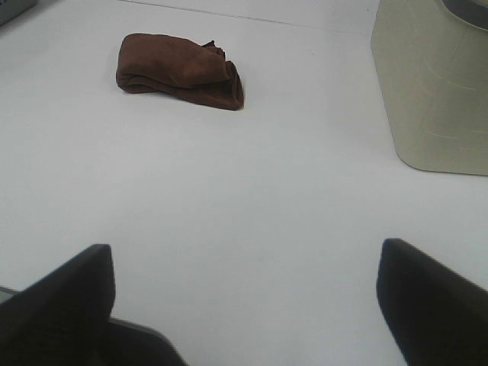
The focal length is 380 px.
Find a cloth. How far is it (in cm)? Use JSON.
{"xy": [175, 66], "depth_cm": 51.7}
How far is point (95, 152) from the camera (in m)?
0.45
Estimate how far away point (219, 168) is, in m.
0.44
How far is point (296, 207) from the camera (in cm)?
41.2
